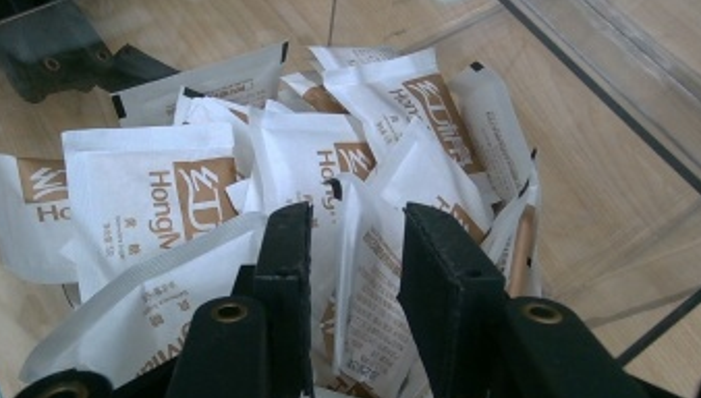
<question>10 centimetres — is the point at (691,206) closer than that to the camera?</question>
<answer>No.</answer>
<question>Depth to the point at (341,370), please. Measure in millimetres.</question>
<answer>123 millimetres.</answer>
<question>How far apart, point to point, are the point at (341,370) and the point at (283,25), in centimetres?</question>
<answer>19.6 centimetres.</answer>
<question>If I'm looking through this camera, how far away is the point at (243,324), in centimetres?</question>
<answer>6.5 centimetres.</answer>
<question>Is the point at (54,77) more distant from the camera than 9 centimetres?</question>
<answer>Yes.</answer>
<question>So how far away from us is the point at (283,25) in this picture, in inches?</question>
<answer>9.9 inches.</answer>
